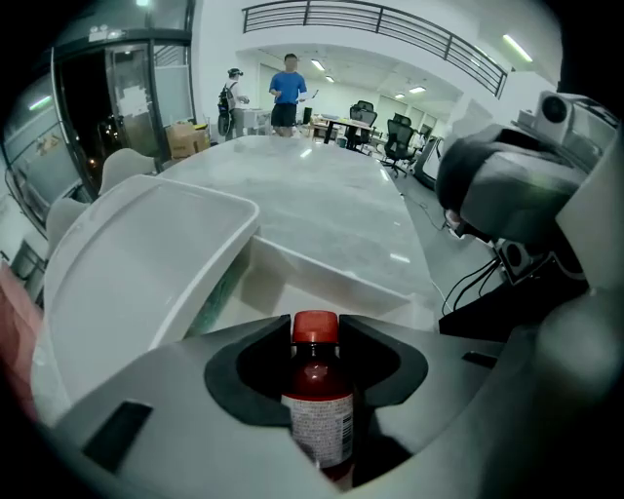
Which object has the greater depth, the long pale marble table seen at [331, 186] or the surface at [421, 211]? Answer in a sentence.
The surface at [421, 211] is further away.
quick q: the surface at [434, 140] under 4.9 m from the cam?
yes
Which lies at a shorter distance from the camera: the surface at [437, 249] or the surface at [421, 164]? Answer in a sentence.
The surface at [437, 249] is the nearer one.
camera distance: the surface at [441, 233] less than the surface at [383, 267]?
no
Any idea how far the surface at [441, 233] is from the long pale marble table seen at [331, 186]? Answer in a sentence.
They're about 2.3 m apart.
